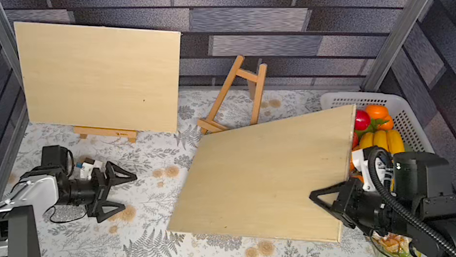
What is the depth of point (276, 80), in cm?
126.0
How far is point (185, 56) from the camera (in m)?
1.18
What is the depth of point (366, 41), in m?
1.14
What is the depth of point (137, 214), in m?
0.94
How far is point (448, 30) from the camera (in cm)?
90.4
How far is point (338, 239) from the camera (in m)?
0.59
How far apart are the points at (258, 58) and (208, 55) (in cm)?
17.1
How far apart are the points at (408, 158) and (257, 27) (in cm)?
68.8
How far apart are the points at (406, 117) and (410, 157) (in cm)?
63.1
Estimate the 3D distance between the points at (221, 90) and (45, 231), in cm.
61.1
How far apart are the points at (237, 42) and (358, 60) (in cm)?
42.5
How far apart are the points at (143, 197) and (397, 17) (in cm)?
91.8
